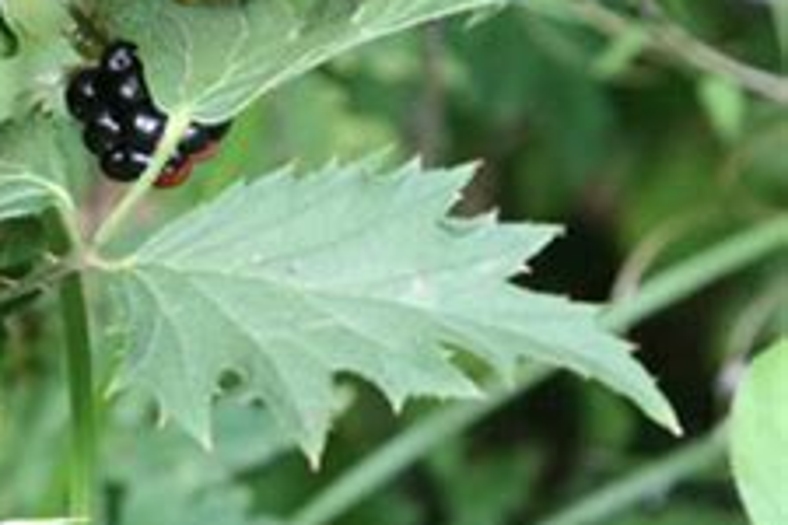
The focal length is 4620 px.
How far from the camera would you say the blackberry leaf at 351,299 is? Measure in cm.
47.4
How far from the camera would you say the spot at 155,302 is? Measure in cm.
48.7
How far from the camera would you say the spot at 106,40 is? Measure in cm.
50.8
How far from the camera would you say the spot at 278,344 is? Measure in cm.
47.4
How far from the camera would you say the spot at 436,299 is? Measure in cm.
46.9
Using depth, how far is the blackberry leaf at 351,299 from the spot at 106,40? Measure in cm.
5.1
